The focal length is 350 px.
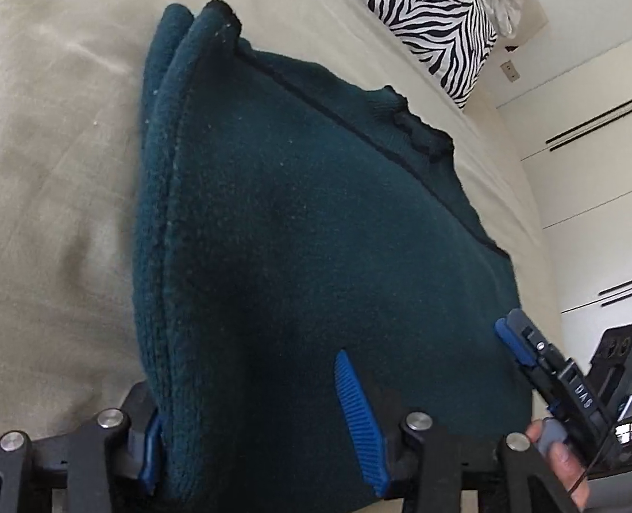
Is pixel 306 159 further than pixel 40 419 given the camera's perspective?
Yes

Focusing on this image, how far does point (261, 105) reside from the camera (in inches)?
6.26

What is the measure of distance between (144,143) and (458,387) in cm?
22.9

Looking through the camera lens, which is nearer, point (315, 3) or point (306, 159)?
point (306, 159)

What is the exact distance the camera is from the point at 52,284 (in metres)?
0.077

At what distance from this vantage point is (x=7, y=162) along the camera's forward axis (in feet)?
0.238

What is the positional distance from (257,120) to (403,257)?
11.0 centimetres

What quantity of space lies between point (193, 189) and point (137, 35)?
0.095 meters

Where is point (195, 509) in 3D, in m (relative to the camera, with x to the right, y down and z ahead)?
(-0.029, 0.067, 0.071)

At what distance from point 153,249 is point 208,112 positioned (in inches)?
2.62

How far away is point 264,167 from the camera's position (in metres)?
0.142

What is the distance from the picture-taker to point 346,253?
0.163 m

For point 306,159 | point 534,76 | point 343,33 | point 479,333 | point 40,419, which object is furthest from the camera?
point 534,76

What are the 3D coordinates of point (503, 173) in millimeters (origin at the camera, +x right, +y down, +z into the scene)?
(452, -195, 741)

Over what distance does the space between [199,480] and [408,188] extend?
21.7 cm

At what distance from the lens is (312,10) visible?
11.34 inches

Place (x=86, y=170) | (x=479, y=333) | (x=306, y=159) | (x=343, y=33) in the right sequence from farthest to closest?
(x=343, y=33) → (x=479, y=333) → (x=306, y=159) → (x=86, y=170)

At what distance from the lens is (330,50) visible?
268 millimetres

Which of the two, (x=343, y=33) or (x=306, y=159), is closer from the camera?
(x=306, y=159)

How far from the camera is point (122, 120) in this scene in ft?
0.352

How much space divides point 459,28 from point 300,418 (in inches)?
29.63

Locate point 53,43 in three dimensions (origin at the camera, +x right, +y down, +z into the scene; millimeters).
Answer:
(-99, -86, 91)

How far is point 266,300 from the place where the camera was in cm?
12.2
